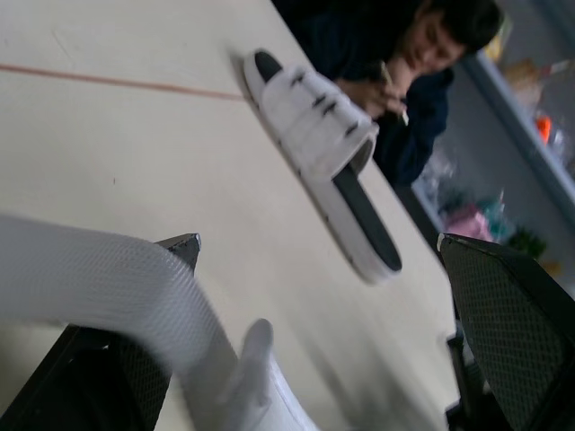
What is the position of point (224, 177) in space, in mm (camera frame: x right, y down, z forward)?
(-43, -26, 229)

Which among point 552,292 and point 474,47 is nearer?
point 552,292

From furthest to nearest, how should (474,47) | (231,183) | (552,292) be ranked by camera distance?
(474,47), (231,183), (552,292)

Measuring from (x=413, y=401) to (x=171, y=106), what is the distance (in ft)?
0.937

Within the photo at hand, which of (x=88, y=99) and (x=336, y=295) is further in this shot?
(x=336, y=295)

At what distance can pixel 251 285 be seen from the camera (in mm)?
192

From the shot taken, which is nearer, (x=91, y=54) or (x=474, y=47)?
(x=91, y=54)

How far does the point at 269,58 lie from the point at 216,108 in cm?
12.7

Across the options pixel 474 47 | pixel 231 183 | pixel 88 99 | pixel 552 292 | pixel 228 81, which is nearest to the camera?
pixel 552 292

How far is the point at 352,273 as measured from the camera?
1.033 ft

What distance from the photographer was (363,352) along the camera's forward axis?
25.4cm

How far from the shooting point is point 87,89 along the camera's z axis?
6.76 inches

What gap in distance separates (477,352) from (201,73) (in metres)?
0.277

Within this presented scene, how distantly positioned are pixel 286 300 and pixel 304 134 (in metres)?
0.161

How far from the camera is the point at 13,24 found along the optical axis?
156 millimetres

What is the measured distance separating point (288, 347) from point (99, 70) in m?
0.182

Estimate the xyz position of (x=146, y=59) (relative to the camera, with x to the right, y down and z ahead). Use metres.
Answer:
(-0.094, -0.104, 0.229)

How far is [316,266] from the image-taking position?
10.60 inches

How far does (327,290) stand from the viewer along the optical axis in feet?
0.856

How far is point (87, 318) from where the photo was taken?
60mm

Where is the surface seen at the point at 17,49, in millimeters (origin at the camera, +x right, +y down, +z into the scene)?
(-119, -73, 150)

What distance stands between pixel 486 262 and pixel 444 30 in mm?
981

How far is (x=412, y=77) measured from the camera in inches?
38.56
